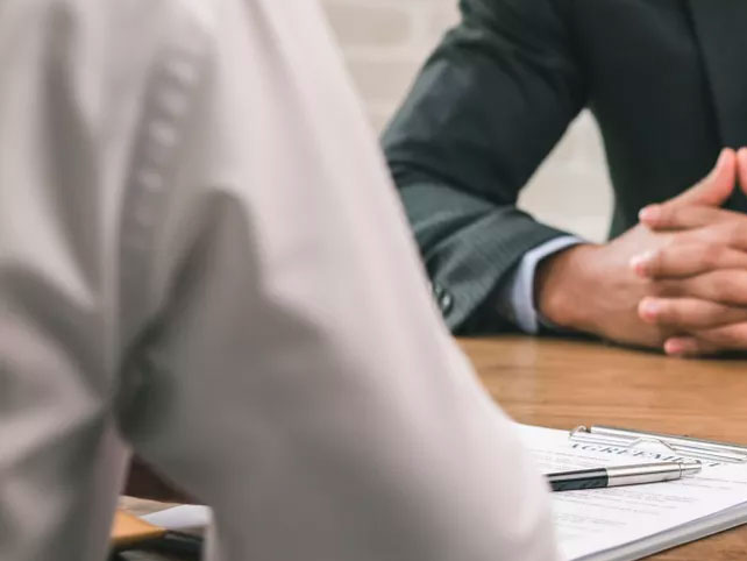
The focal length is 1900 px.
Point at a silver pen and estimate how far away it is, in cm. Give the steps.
Location: (620, 475)
Edges: (549, 482), (702, 468)
Span in pixels = √((702 − 549)² + (482 − 468)²) = 154 px
True span ≈ 8.0 cm
Distance from the camera = focal length × true span / span in pixels = 1900 × 8.0 / 154 = 98.7 cm
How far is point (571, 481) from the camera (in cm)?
98.1
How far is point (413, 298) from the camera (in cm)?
71.9
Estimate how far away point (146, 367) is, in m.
0.701
